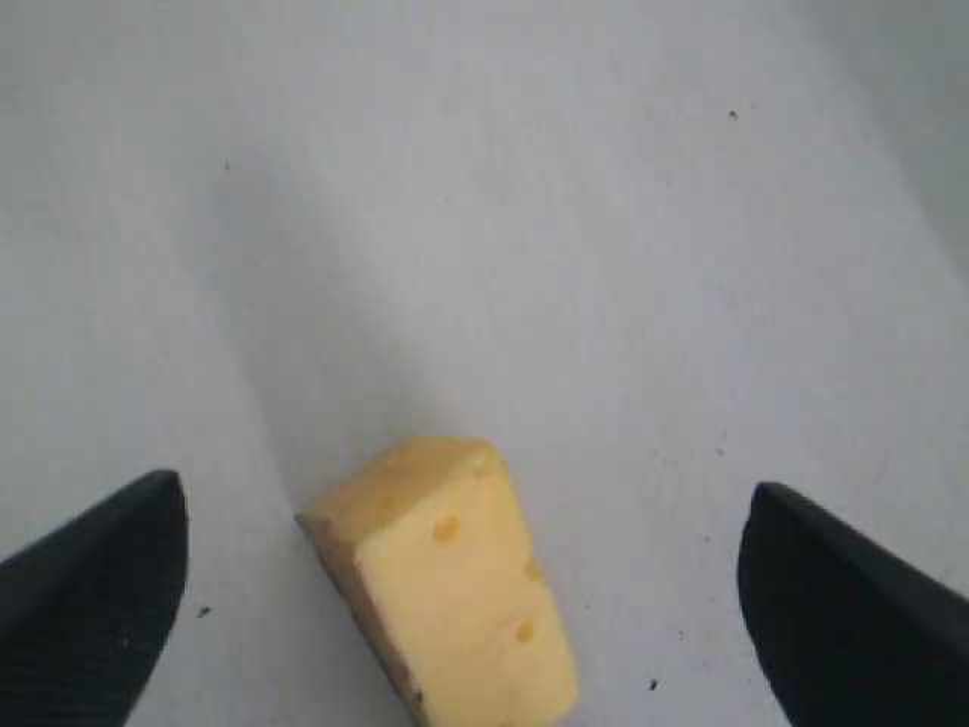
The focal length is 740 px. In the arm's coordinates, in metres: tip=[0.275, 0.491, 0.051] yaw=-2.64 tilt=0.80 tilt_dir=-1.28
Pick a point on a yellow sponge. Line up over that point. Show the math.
Yellow sponge: at (450, 602)
Spot straight below the gripper: (462, 543)
Error right in the picture ~ -0.002 m
Error up in the picture ~ -0.009 m
Picture right, in the arm's axes = (cos(yaw), sin(yaw)) = (cos(-2.64), sin(-2.64)) = (-0.877, -0.481)
Picture up, in the arm's axes = (-sin(yaw), cos(yaw)) = (0.481, -0.877)
Move = error right * picture right + error up * picture up = -0.002 * (-0.877, -0.481) + (-0.009) * (0.481, -0.877) = (-0.003, 0.009) m
New position = tip + move = (0.275, 0.491) + (-0.003, 0.009) = (0.272, 0.500) m
Length of the move = sqrt((-0.003)**2 + 0.009**2) = 0.009 m
Lined up before moving (within 0.02 m)? 0.009 < 0.02, so yes
